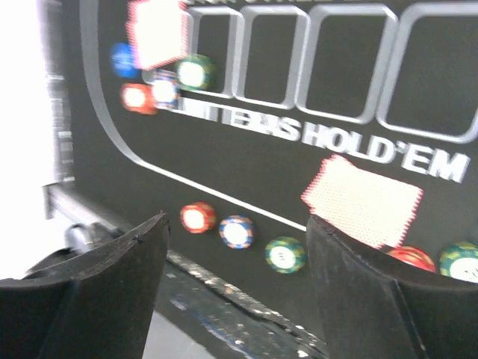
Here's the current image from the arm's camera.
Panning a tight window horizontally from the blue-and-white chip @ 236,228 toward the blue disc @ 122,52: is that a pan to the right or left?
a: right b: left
b: left
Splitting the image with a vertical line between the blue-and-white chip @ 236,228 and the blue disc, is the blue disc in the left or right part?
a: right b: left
b: left
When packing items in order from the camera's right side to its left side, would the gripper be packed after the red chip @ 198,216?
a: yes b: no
b: no
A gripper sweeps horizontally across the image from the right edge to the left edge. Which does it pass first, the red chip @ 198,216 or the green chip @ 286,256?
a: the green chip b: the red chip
a: the green chip
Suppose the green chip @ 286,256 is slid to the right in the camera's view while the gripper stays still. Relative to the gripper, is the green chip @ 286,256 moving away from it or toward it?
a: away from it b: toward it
a: away from it
